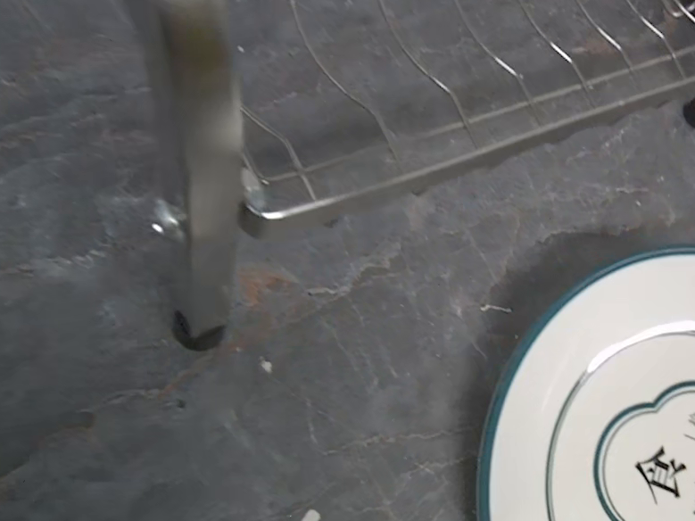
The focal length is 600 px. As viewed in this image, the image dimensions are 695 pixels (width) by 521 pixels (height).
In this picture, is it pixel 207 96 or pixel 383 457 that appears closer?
pixel 207 96

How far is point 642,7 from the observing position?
36.7 cm

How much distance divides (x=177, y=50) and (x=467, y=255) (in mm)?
177

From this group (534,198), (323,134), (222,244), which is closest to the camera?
(222,244)

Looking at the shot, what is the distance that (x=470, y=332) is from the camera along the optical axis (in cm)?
25.2

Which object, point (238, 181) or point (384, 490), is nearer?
point (238, 181)

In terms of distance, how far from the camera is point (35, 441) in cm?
19.9

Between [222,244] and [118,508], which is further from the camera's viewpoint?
[118,508]

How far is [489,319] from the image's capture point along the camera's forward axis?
256 millimetres

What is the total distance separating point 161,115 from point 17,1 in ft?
0.518

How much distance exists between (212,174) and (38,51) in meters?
0.147

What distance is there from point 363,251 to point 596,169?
0.468ft

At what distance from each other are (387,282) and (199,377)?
0.261 ft

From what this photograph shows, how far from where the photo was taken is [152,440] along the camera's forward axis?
0.206m

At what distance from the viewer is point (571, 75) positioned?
327 millimetres

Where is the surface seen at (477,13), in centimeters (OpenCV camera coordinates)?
(6.9, -11.6, 32.0)

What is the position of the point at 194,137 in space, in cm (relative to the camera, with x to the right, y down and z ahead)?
(-2.6, -2.0, 12.2)

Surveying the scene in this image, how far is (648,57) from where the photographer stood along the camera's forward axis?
1.157ft

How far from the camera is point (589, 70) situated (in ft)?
1.091

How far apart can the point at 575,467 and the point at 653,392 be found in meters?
0.054

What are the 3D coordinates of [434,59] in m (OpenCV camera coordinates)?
(0.045, -0.088, 0.300)

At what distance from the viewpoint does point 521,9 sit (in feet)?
1.086

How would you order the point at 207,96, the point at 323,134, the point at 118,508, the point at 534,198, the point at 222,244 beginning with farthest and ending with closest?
the point at 534,198
the point at 323,134
the point at 118,508
the point at 222,244
the point at 207,96
